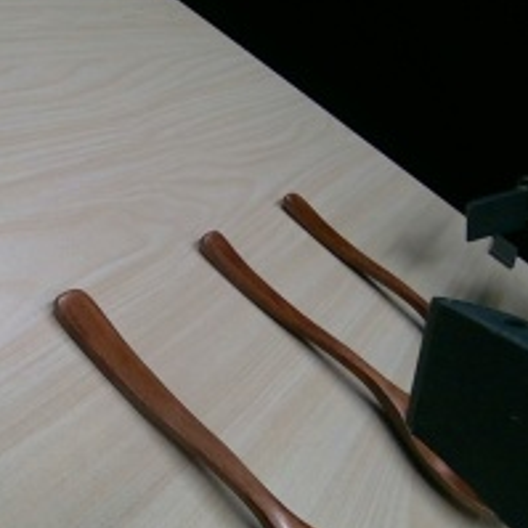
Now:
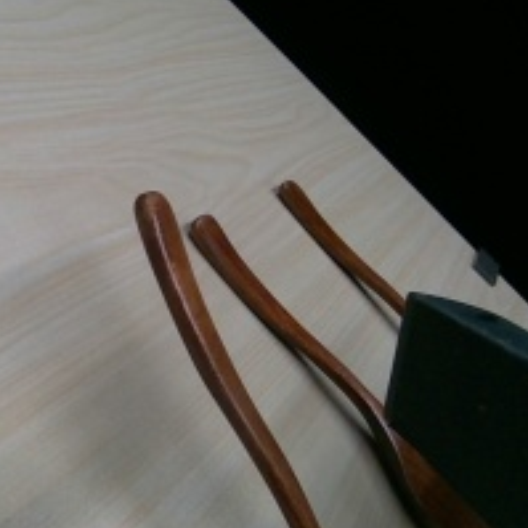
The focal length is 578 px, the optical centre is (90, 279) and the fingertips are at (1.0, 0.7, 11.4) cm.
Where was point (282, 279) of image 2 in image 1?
[289, 280]
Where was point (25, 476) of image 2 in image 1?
[74, 448]
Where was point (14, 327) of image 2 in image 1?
[56, 336]
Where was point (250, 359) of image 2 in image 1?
[262, 350]
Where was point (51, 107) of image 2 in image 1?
[71, 156]
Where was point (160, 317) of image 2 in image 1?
[176, 321]
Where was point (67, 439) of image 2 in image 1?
[104, 420]
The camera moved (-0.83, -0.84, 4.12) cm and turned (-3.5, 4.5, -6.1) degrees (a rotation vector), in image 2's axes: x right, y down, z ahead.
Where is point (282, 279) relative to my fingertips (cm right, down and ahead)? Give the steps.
Same point in image 1: (289, 280)
Lens distortion: small
With the camera's turn undone = (289, 280) rotated by (3.5, -4.5, 6.1) degrees = (240, 263)
Parallax in x = 240 − 282 = -42 px
Pixels from centre = 240 − 90 = 150 px
Depth = (focal length × move right − pixels from centre × move ahead) ÷ parallax = (578 × (-0.83) − 150 × 4.12) ÷ (-42) = (-479.74 − 618) ÷ (-42) = -1097.74 ÷ (-42) = 26.1 cm
Right of the camera = (x − centre x) × depth ÷ focal length = (282 − 90) × 26.1 ÷ 578 = 8.7 cm
Down from the camera = (y − centre y) × depth ÷ focal length = (279 − 279) × 26.1 ÷ 578 = 0.0 cm
From the fingertips = (right, down, depth) − fingertips = (8.7, 0.0, 26.1) − (1.0, 0.7, 11.4) = (7.7, -0.7, 14.7) cm
Would the fingertips close on that exact spot? no
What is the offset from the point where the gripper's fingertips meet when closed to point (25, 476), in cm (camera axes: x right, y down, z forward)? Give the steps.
Same point in image 1: (74, 448)
Lens distortion: small
With the camera's turn undone = (74, 448) rotated by (3.5, -4.5, 6.1) degrees = (13, 406)
Parallax in y = 406 − 476 = -70 px
Pixels from centre = 406 − 279 = 127 px
Depth = (focal length × move down − pixels from centre × move ahead) ÷ parallax = (578 × (-0.84) − 127 × 4.12) ÷ (-70) = (-485.52 − 523.24) ÷ (-70) = -1008.76 ÷ (-70) = 14.4 cm
Right of the camera = (x − centre x) × depth ÷ focal length = (25 − 90) × 14.4 ÷ 578 = -1.6 cm
Down from the camera = (y − centre y) × depth ÷ focal length = (476 − 279) × 14.4 ÷ 578 = 4.9 cm
From the fingertips = (right, down, depth) − fingertips = (-1.6, 4.9, 14.4) − (1.0, 0.7, 11.4) = (-2.6, 4.2, 3.0) cm
Would the fingertips close on that exact spot? no
